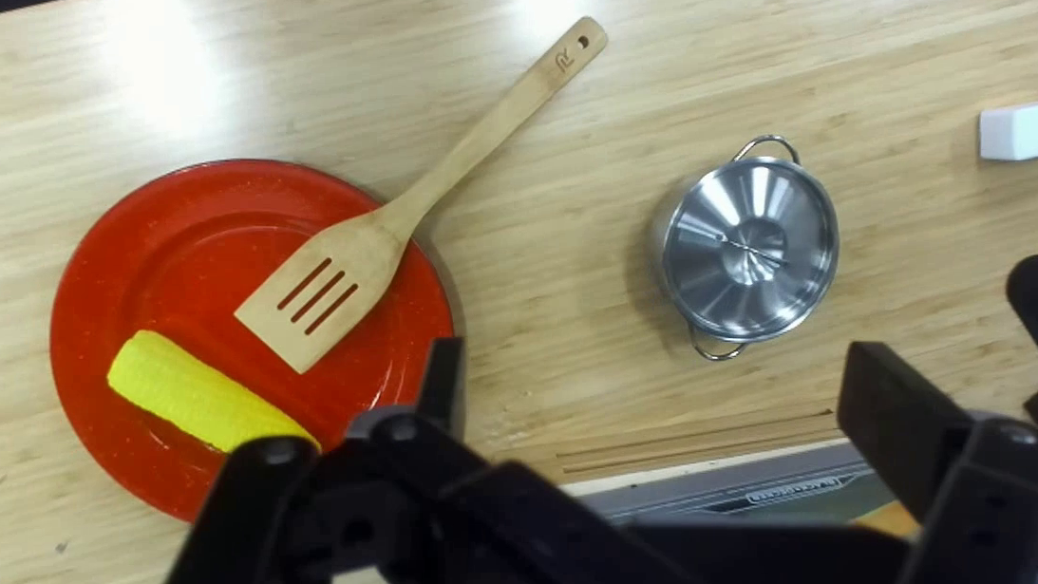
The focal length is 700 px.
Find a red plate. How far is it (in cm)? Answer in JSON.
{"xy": [193, 239], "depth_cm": 45.0}
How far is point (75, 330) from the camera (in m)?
0.44
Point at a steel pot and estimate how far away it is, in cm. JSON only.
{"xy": [745, 217], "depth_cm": 44.3}
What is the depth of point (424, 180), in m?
0.45
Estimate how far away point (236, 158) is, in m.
0.45
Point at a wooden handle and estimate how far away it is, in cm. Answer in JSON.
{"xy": [577, 47], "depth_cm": 45.4}
